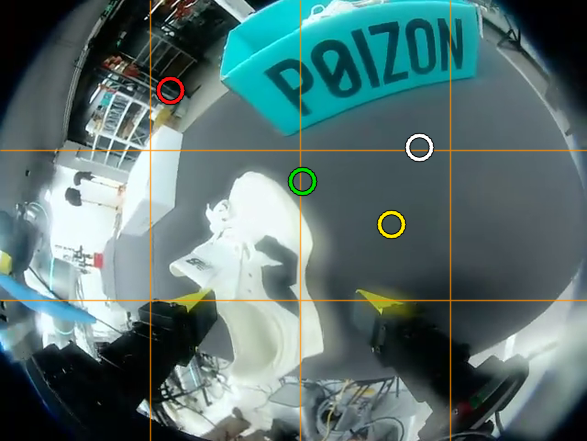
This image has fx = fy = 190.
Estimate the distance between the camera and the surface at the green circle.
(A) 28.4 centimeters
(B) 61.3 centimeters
A
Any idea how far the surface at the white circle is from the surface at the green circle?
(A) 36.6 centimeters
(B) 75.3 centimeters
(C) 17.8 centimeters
C
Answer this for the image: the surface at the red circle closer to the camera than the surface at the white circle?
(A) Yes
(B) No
B
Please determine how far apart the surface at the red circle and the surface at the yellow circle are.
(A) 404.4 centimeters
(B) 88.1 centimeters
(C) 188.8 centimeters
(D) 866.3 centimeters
A
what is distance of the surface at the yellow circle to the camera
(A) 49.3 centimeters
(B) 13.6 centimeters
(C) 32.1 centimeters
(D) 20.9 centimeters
D
